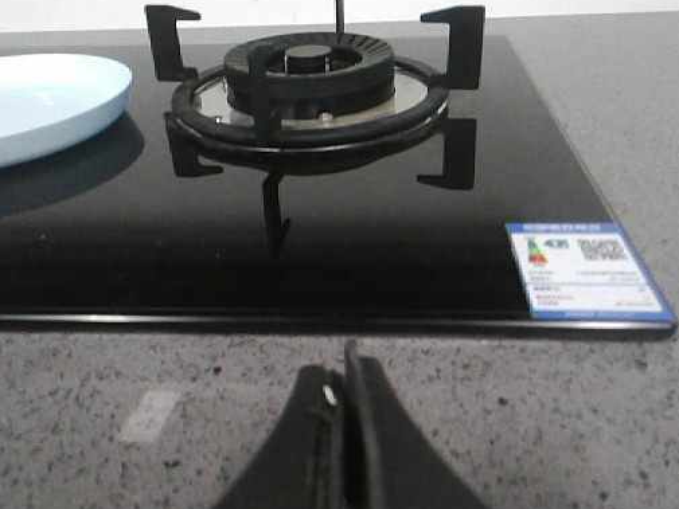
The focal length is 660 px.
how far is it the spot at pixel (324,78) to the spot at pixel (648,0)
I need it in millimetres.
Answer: 439 millimetres
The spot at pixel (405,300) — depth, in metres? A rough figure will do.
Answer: 0.24 metres
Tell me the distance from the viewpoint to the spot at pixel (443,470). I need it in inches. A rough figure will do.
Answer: 3 inches
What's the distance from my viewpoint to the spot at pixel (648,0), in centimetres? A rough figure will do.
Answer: 65 centimetres
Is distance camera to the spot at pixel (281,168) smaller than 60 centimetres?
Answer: yes
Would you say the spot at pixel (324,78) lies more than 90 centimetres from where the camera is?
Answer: no
